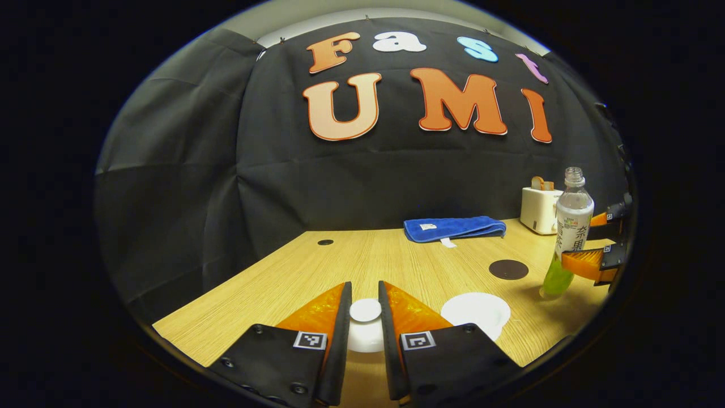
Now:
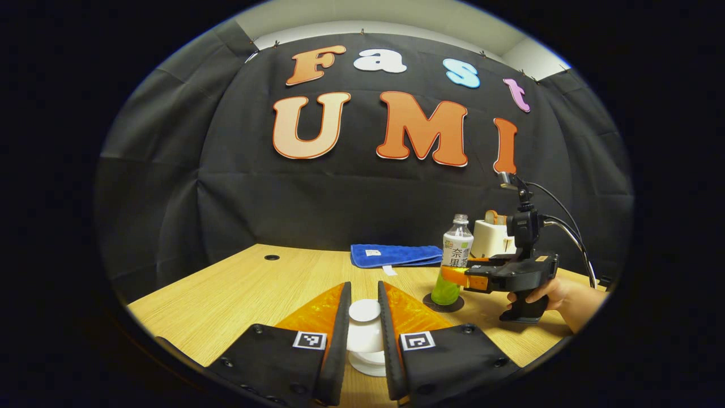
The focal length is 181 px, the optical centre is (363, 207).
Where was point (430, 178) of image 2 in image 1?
[475, 148]
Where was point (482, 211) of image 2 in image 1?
[528, 178]
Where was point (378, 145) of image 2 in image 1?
[420, 118]
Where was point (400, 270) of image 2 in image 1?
[458, 242]
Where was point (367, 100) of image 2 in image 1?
[399, 78]
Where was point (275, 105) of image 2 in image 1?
[305, 93]
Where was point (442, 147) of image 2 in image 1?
[481, 116]
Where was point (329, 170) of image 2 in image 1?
[374, 147]
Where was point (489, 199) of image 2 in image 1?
[533, 166]
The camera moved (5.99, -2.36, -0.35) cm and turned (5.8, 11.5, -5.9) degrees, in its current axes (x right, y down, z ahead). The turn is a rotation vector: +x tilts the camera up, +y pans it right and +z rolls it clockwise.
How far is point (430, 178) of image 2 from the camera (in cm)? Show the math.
In image 1: (475, 148)
Lens distortion: too large to triangulate
Depth by eye ≈ 62.7 cm
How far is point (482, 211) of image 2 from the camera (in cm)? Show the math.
In image 1: (528, 178)
Lens distortion: too large to triangulate
Depth by eye ≈ 60.0 cm
